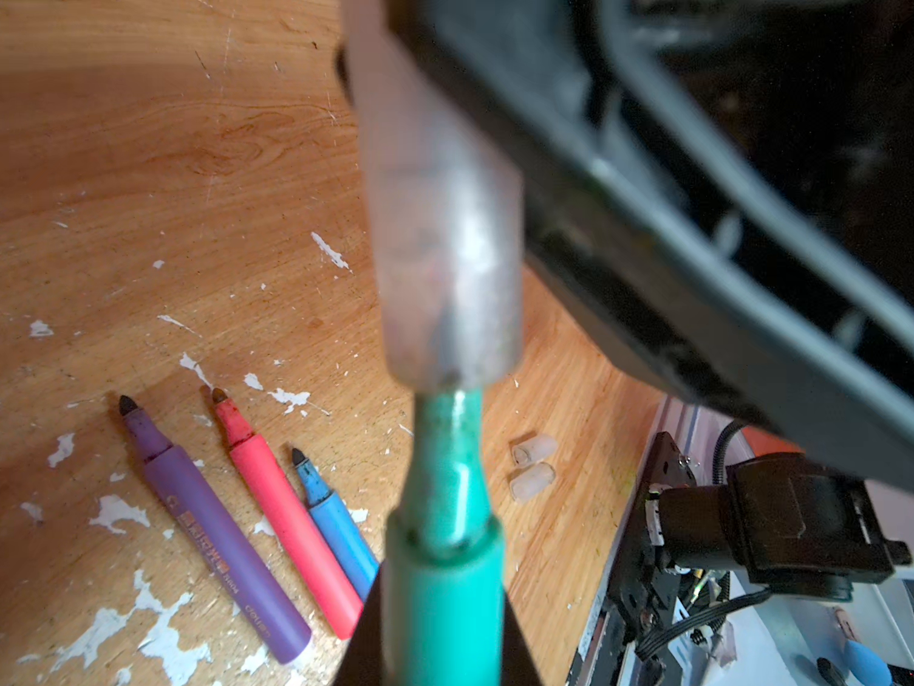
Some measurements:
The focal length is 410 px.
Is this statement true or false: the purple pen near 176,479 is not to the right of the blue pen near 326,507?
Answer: true
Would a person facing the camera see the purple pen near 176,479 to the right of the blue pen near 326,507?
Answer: yes
